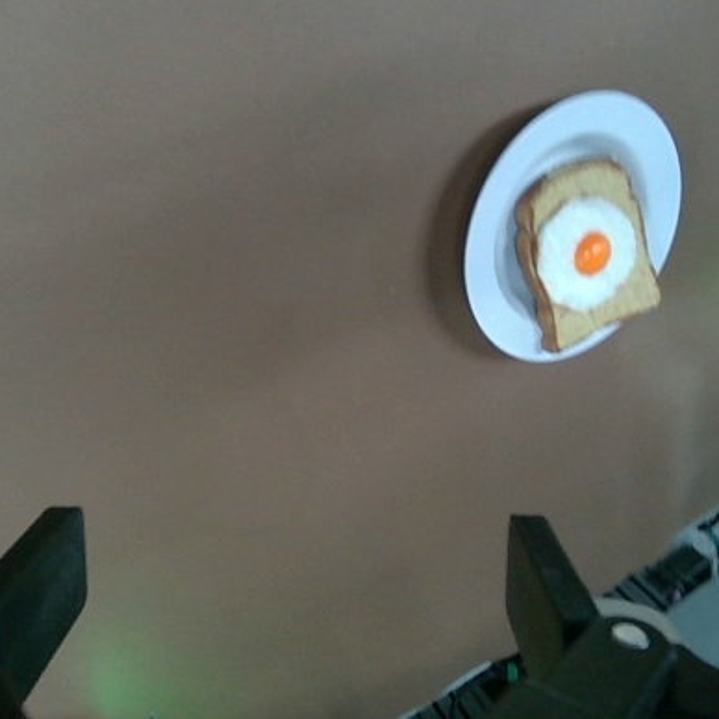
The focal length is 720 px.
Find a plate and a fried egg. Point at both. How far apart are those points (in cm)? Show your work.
Plate: at (593, 125), depth ~ 53.4 cm
Fried egg: at (586, 241), depth ~ 55.9 cm
Difference in the image plane ~ 8.6 cm
Depth difference = 55.9 - 53.4 = 2.5 cm
Distance = sqrt(difference in the image plane**2 + depth difference**2) = sqrt(8.6**2 + 2.5**2) = 9.0 cm
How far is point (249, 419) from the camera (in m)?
0.528
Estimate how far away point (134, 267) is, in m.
0.450
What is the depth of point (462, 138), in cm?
52.7
